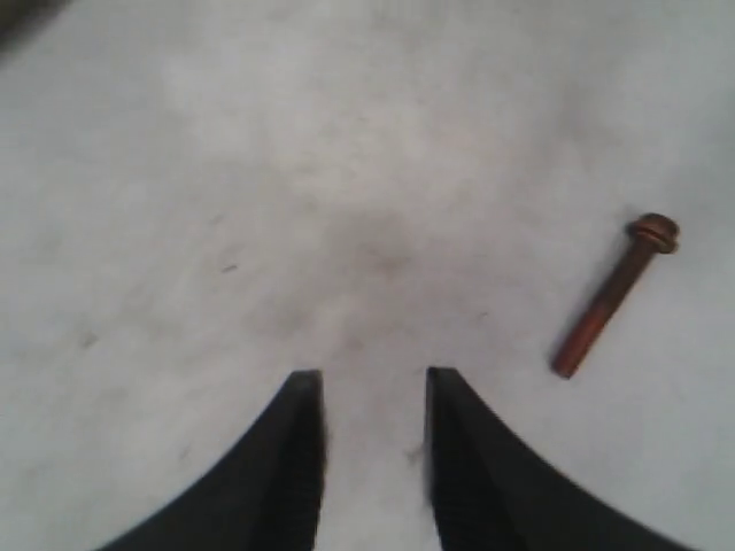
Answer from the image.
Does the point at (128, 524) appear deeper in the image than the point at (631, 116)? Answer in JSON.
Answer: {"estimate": false}
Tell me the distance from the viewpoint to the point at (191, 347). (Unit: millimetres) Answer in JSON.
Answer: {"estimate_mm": 202}
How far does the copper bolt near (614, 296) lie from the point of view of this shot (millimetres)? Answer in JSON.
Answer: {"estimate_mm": 236}
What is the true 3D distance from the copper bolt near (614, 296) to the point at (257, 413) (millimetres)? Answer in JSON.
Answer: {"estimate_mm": 151}
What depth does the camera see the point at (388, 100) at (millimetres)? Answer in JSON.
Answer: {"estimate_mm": 234}
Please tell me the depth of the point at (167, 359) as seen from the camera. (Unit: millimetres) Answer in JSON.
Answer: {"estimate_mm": 200}
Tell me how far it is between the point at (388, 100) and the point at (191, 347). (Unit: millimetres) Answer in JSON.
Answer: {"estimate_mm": 124}
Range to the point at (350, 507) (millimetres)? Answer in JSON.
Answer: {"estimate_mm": 207}
